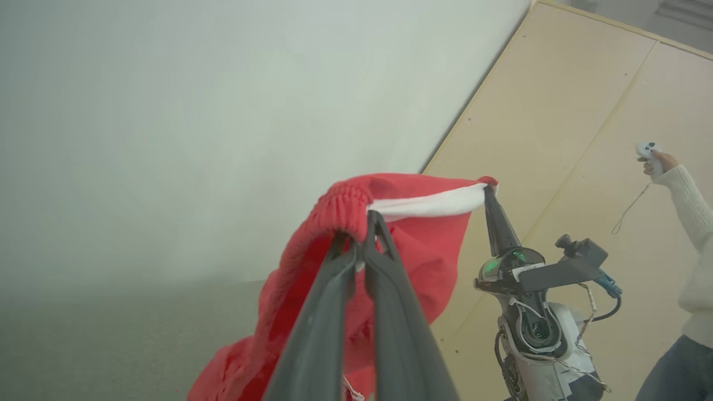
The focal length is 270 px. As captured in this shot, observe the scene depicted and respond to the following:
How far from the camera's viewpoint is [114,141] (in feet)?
1.39

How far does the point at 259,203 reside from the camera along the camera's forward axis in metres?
0.73

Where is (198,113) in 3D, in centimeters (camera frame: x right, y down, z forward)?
(-29.8, -18.4, 49.9)

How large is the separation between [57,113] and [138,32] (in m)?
0.16

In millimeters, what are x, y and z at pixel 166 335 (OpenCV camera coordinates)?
(-331, 217, 458)

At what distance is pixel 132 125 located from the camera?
1.427 ft

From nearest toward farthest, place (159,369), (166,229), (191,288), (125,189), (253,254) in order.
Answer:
(159,369) → (125,189) → (166,229) → (191,288) → (253,254)

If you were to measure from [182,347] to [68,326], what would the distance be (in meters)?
0.25

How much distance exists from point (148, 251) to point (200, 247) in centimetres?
11.4

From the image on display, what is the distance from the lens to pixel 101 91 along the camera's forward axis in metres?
0.39

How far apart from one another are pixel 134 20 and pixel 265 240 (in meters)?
0.59

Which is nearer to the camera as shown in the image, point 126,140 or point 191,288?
point 126,140

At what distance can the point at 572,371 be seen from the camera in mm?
233

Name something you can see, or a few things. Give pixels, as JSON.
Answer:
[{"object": "white controller", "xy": [646, 150]}, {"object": "ribbed waistband", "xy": [340, 204]}]

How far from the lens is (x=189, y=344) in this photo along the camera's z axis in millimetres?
464

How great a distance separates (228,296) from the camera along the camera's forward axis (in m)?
0.80

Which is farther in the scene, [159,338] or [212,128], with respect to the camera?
[212,128]

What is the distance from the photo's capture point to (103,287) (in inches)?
19.85
